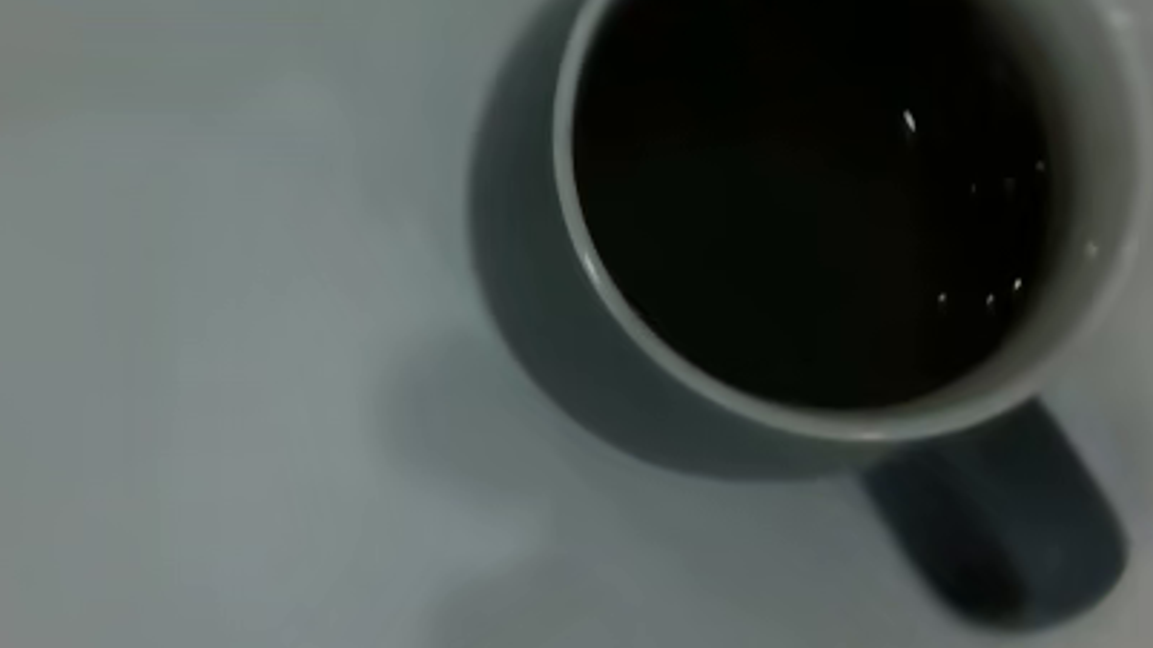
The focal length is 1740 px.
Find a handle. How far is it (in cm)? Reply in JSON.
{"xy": [996, 508], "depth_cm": 31.7}
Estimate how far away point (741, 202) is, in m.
0.331
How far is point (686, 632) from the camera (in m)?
0.329
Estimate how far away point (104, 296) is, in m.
0.324
